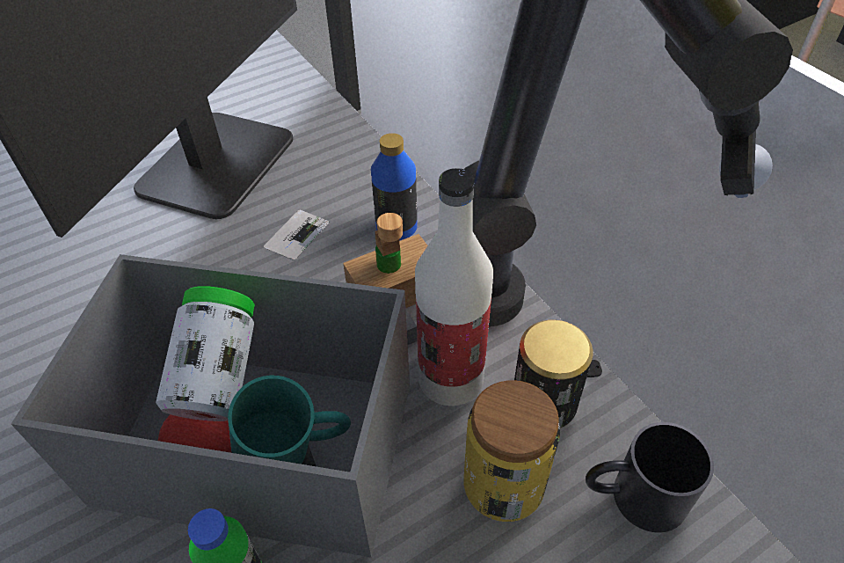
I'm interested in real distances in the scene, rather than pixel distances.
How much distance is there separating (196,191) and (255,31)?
0.27m

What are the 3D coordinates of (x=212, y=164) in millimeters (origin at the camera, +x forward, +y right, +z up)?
(1056, -323, 181)

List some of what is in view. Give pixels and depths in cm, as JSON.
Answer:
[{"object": "monitor", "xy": [129, 97], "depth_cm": 85.0}]

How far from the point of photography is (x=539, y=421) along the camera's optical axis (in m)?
0.61

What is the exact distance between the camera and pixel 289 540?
0.68m

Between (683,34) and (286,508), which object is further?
(286,508)

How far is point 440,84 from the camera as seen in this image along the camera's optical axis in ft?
4.75

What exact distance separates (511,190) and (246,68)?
74.1 cm

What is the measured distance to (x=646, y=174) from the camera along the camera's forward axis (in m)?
1.03

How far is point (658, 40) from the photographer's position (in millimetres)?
899

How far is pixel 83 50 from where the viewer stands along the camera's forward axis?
765 millimetres

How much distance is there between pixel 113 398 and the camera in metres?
0.72

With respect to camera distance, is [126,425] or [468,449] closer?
[468,449]

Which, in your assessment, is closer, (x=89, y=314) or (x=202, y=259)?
(x=89, y=314)

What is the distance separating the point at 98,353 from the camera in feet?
2.24

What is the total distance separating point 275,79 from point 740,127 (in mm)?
821

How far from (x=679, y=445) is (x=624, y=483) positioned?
68mm

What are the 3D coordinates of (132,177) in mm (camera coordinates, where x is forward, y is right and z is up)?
(1054, -445, 160)
